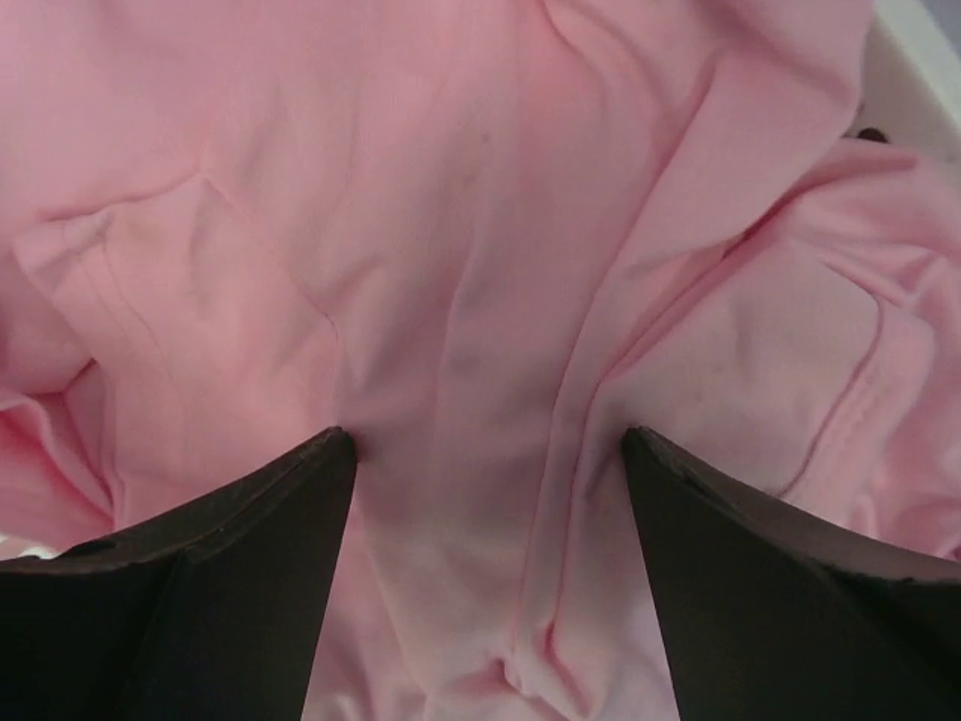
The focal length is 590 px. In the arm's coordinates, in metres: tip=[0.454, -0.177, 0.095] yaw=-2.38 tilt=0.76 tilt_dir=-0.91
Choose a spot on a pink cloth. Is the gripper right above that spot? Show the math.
Pink cloth: pixel (475, 233)
Spot straight below the gripper: (486, 440)
Gap right in the image ≈ -0.003 m
Gap up in the image ≈ 0.050 m
Image right, in the arm's axes = (cos(yaw), sin(yaw)) = (cos(-2.38), sin(-2.38)) = (-0.724, -0.690)
Image up, in the arm's axes = (-sin(yaw), cos(yaw)) = (0.690, -0.724)
Move = gap right * image right + gap up * image up = -0.003 * (-0.724, -0.690) + 0.050 * (0.690, -0.724) = (0.037, -0.034) m
Target = tip + move = (0.454, -0.177) + (0.037, -0.034) = (0.491, -0.211) m
Length of the move = sqrt(0.037^2 + (-0.034)^2) = 0.050 m
Lined up (within 0.02 m)? 0.050 >= 0.02, so no
